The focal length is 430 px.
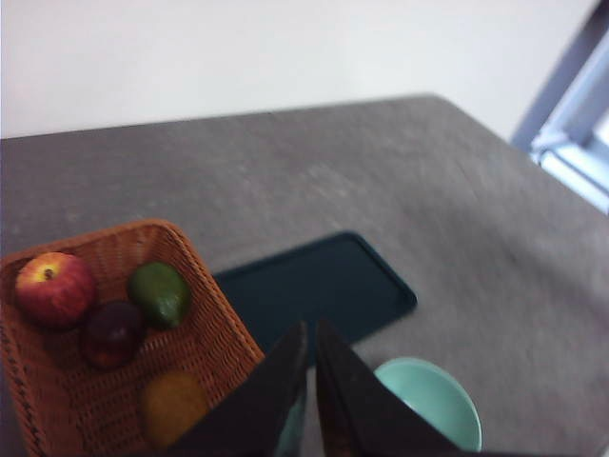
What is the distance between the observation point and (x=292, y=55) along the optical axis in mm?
844

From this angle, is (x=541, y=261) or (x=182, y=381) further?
(x=541, y=261)

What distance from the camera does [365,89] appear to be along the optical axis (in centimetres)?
102.6

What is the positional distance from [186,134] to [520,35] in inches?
39.28

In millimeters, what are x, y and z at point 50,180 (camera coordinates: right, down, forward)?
(-369, -69, 615)

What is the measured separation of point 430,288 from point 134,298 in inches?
15.78

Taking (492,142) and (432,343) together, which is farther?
(492,142)

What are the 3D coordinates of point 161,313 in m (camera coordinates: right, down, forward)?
(-0.155, 0.087, 0.446)

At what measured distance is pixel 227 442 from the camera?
70mm

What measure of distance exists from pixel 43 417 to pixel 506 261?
26.08 inches

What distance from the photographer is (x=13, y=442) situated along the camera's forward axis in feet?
1.23

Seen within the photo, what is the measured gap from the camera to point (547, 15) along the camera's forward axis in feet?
4.02

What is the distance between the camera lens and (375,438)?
0.07 metres

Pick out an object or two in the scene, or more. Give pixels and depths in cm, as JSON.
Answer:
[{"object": "dark purple fruit", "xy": [112, 333], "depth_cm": 40.2}, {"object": "green fruit", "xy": [160, 294], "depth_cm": 44.9}, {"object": "bowl", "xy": [433, 405], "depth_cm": 47.4}, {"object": "red apple", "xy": [56, 287], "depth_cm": 41.0}]

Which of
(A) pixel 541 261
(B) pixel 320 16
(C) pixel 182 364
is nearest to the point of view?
(C) pixel 182 364

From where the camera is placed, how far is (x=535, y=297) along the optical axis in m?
0.67

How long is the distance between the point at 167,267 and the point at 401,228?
39.5 cm

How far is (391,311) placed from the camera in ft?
1.90
